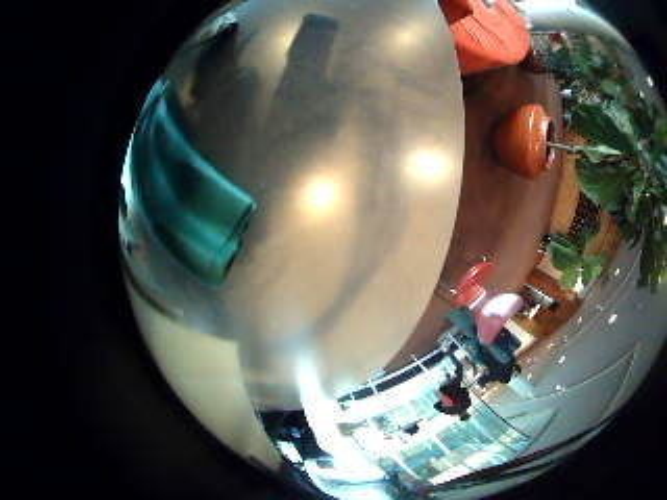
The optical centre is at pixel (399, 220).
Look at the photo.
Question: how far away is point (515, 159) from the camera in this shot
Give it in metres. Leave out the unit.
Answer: 1.03

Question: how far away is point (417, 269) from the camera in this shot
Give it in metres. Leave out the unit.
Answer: 0.11

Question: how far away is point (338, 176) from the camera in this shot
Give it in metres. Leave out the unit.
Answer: 0.06

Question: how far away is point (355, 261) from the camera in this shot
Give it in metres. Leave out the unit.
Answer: 0.08

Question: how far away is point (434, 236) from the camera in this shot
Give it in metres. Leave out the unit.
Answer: 0.11

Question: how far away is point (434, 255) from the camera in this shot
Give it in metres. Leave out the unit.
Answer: 0.11

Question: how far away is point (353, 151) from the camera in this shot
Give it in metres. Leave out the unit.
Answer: 0.06

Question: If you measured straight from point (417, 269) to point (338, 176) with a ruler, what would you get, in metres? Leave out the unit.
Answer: 0.08

